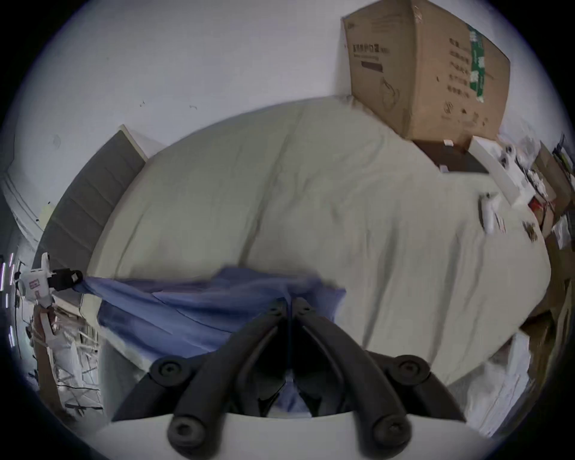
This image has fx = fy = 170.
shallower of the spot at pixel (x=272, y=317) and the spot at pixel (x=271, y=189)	the spot at pixel (x=272, y=317)
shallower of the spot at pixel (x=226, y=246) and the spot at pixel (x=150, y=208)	the spot at pixel (x=226, y=246)
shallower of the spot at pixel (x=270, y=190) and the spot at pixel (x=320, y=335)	the spot at pixel (x=320, y=335)
